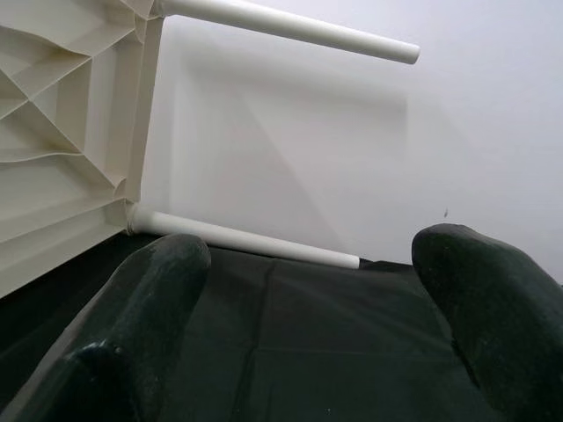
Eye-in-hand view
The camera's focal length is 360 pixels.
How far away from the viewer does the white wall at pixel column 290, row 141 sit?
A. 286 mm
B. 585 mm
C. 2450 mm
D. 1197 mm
B
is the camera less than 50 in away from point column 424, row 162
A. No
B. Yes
B
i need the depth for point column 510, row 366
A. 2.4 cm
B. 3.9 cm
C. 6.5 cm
C
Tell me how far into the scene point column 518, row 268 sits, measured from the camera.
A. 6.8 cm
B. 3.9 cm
A
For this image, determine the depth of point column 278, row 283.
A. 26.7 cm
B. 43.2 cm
B
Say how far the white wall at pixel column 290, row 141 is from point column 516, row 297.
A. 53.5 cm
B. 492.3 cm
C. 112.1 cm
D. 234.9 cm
A
